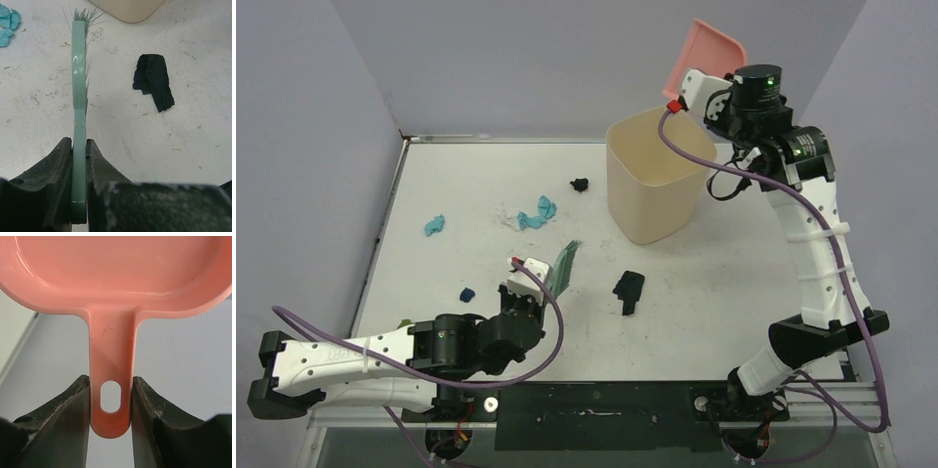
Which one's nearer, the green brush at (79, 92) or the point at (231, 36)? Reply in plain English.
Answer:
Of the green brush at (79, 92) and the point at (231, 36), the one in front from the camera's view is the green brush at (79, 92).
which one is more distant the point at (149, 24) or the point at (166, 155)
Reply in plain English.
Answer:
Measured from the camera, the farther of the point at (149, 24) and the point at (166, 155) is the point at (149, 24).
Say the depth of the point at (174, 39). Reply in plain English.
Answer:
The camera sees the point at (174, 39) at a depth of 0.448m.
What is the distance between the camera and the point at (143, 128)? Reply in plain English.
Answer:
The point at (143, 128) appears at a camera distance of 0.377m.
what depth is the point at (169, 98) at
Reply in plain English.
Answer:
The point at (169, 98) lies at roughly 0.387m from the camera.
At what distance from the camera does the point at (21, 51) appear? Reply in plain English.
Answer:
Relative to the camera, the point at (21, 51) sits at a depth of 0.396m.
